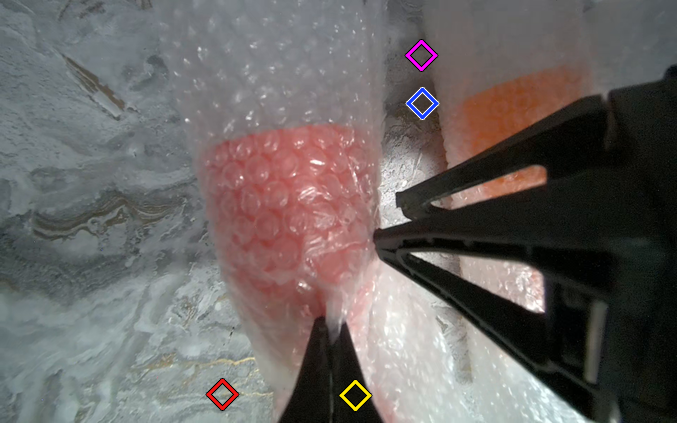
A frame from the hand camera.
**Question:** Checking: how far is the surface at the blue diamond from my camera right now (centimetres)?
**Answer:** 21.1

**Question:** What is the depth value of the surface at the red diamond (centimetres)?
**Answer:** 16.4

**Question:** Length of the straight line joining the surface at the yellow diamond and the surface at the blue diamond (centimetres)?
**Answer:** 21.1

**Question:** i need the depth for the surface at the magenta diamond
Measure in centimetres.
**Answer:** 21.3

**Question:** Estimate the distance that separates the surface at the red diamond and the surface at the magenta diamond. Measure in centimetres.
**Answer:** 29.8

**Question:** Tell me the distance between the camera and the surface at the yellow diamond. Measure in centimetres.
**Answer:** 6.0

